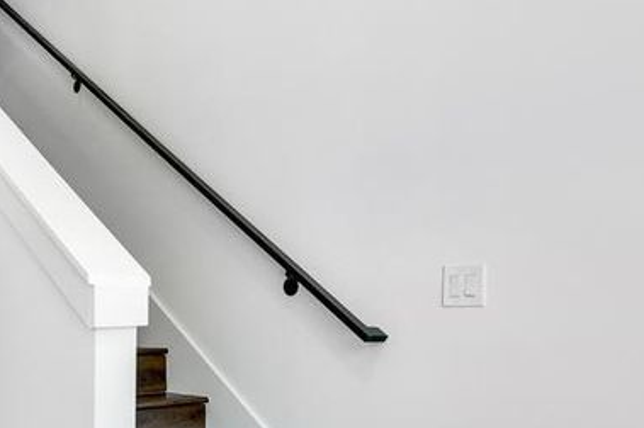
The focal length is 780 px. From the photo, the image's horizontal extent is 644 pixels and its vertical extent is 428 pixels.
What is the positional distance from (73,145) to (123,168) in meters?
0.41

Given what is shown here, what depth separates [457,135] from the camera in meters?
2.31

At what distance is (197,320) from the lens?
2915 mm

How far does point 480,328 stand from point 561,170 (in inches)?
17.5

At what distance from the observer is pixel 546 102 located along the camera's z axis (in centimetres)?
218

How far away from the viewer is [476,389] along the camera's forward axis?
220 cm

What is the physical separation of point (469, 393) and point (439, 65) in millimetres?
904

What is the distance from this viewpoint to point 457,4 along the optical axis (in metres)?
2.35

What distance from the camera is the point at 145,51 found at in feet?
10.6

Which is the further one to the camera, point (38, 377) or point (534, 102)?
point (534, 102)

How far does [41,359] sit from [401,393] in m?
1.07

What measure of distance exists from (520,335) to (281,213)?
89 cm

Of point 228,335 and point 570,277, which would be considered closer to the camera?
point 570,277

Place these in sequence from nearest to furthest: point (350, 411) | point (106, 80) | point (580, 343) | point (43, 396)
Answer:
point (43, 396) < point (580, 343) < point (350, 411) < point (106, 80)

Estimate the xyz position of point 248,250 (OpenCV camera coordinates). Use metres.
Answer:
(-0.26, 0.13, 2.78)

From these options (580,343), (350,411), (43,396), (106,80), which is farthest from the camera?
(106,80)

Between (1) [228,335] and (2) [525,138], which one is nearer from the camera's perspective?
(2) [525,138]

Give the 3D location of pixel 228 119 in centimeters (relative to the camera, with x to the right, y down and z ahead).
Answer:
(-35, -33, 289)

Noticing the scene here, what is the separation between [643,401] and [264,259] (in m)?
1.23

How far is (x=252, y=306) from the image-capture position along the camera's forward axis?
2742mm

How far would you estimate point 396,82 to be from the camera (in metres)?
2.44

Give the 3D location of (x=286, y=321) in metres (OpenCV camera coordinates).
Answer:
(-0.12, 0.36, 2.63)

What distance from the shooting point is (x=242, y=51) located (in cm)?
287
